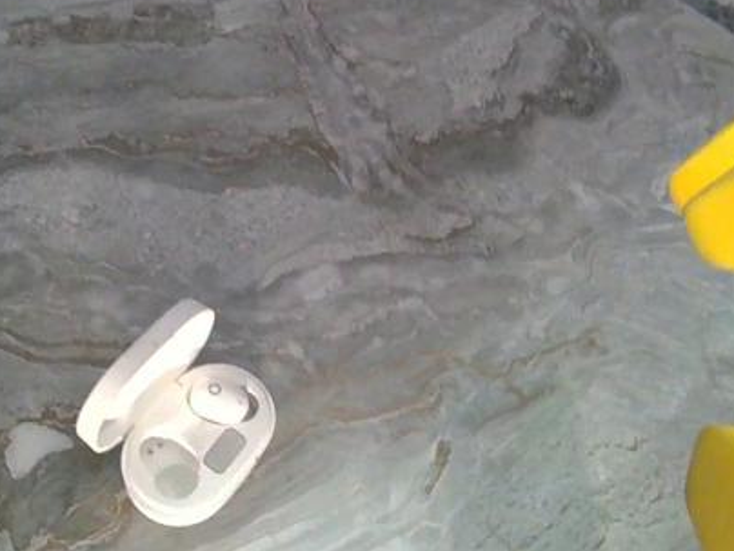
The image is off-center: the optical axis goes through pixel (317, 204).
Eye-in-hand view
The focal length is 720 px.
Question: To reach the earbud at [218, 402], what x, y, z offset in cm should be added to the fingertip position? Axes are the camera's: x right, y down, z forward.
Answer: [-3.6, 3.4, 15.5]

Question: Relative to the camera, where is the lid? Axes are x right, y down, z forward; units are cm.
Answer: [-4.7, 4.4, 23.2]

